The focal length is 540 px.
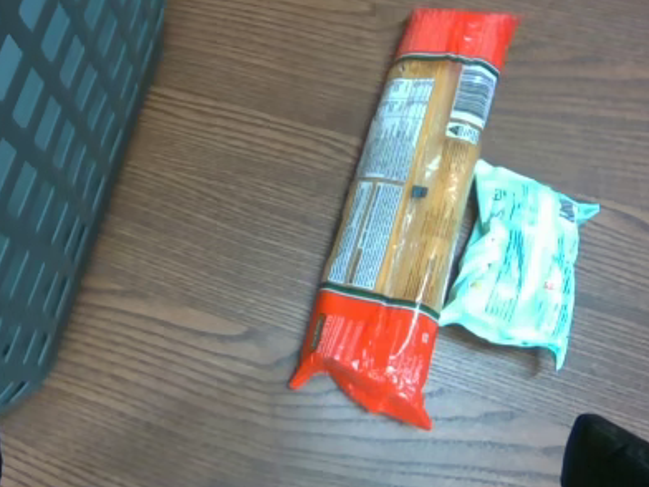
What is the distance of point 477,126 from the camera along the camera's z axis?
368mm

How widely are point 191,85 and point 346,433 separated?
11.23 inches

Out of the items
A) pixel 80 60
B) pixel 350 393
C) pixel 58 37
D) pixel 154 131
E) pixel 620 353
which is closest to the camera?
pixel 58 37

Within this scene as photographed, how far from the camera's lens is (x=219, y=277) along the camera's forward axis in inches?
14.76

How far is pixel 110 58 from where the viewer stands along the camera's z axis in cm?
31.3

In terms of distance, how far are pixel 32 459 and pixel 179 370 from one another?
0.113m

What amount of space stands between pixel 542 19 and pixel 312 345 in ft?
1.055

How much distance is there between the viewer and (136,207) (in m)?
0.389

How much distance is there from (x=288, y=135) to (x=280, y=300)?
12.8 centimetres

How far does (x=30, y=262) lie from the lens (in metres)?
0.275

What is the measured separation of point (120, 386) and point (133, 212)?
0.125 metres

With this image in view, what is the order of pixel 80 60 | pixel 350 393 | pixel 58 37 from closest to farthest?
pixel 58 37 → pixel 80 60 → pixel 350 393

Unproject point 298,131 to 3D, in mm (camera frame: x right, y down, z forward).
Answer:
(-21, -85, 411)

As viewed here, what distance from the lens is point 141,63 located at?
37.3cm

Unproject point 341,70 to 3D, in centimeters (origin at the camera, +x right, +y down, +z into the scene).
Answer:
(1.2, -13.6, 42.9)

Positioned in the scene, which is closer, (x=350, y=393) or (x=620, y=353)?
(x=350, y=393)

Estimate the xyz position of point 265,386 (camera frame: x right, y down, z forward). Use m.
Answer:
(-0.040, 0.095, 0.354)

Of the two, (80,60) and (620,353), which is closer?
(80,60)

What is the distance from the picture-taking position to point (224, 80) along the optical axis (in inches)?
16.65

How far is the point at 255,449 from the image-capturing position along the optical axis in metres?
0.342

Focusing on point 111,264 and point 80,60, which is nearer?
point 80,60

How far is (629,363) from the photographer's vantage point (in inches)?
14.46
